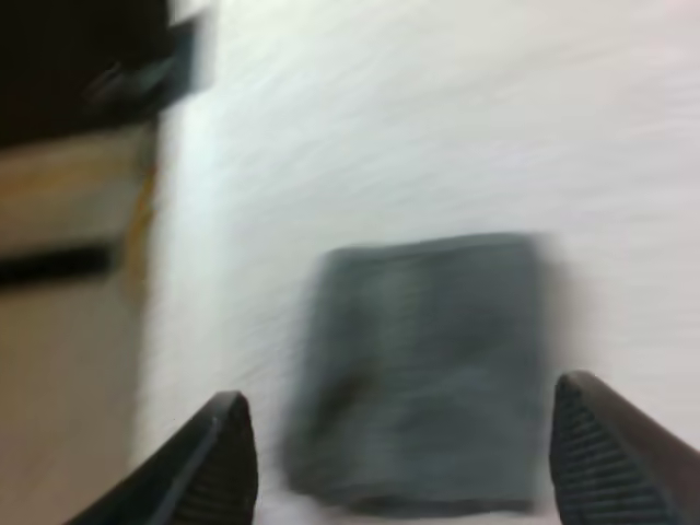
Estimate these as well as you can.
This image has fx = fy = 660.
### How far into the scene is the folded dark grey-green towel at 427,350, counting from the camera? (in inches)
15.0 inches.

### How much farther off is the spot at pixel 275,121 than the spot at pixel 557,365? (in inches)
3.5 inches.

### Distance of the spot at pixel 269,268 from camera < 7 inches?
Nope.

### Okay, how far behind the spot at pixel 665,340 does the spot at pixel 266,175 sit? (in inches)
3.5 inches.

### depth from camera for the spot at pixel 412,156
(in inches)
16.6 inches.

